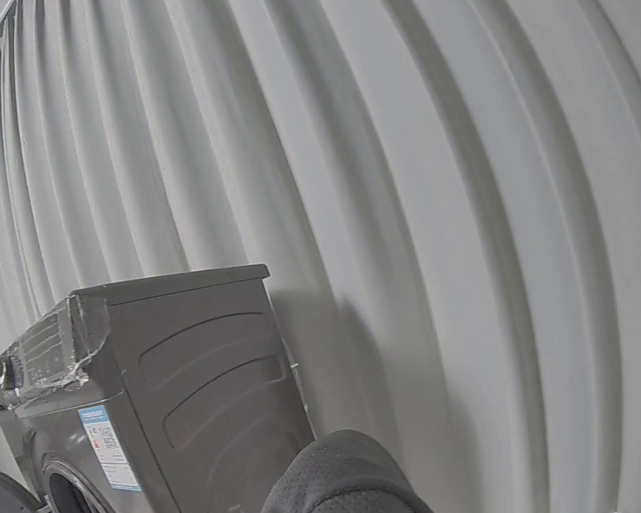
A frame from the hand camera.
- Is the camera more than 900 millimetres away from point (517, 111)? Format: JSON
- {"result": false}
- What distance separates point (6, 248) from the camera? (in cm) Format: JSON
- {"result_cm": 134}
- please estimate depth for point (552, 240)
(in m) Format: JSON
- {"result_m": 0.61}
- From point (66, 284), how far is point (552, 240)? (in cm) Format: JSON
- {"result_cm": 158}
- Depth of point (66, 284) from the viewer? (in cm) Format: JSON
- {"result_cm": 119}
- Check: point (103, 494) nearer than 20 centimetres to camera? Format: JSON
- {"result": false}
